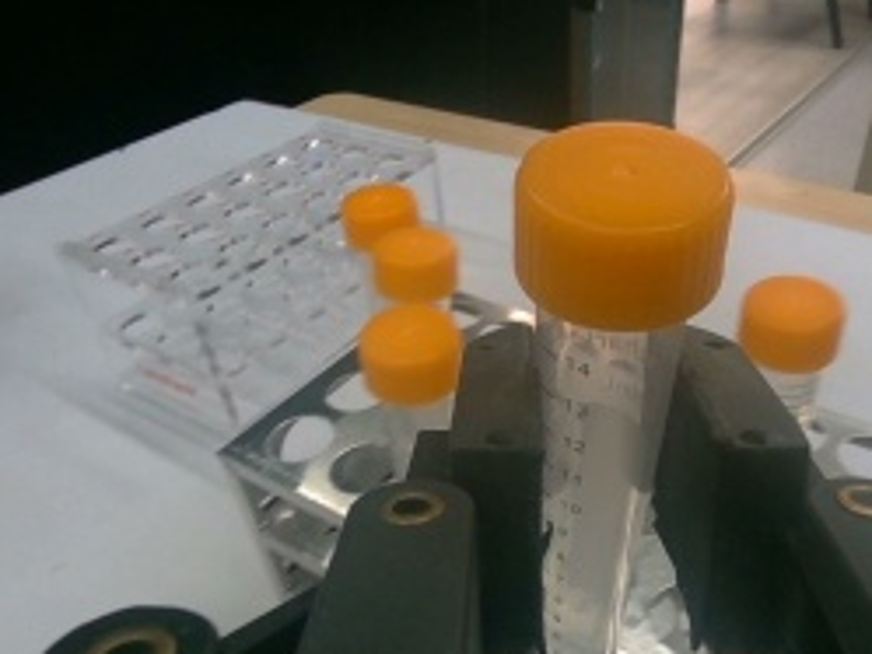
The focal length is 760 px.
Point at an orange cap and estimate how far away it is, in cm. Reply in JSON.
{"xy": [621, 180], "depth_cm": 6.6}
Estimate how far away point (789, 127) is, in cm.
246.7
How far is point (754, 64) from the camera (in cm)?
298.6
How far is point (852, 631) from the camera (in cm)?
6.2
